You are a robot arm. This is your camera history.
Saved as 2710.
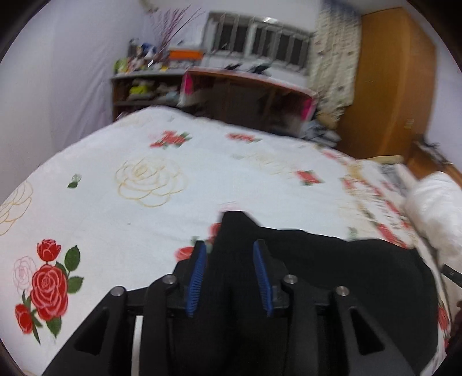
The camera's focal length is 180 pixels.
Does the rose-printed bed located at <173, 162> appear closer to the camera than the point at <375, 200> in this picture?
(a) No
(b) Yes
b
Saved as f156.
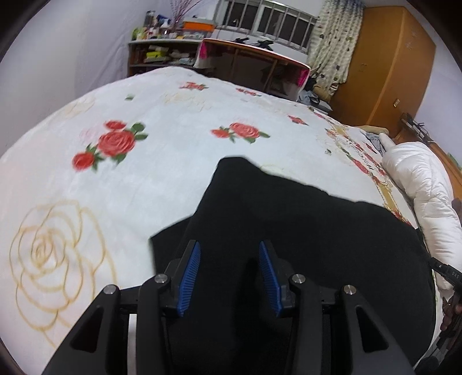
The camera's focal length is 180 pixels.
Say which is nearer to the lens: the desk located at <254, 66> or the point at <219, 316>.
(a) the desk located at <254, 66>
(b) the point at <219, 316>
b
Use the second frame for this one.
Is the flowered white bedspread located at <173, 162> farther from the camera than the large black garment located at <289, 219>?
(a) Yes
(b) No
a
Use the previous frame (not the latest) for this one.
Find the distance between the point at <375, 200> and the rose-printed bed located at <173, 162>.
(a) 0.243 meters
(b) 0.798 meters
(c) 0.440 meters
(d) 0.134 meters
b
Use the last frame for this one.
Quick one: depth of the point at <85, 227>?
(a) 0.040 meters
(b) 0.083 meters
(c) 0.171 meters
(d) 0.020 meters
c
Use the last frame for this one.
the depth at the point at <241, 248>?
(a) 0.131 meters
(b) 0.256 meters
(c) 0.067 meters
a
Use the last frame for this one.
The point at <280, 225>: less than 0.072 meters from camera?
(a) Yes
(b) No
b
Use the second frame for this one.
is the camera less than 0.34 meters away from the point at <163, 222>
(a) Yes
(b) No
a
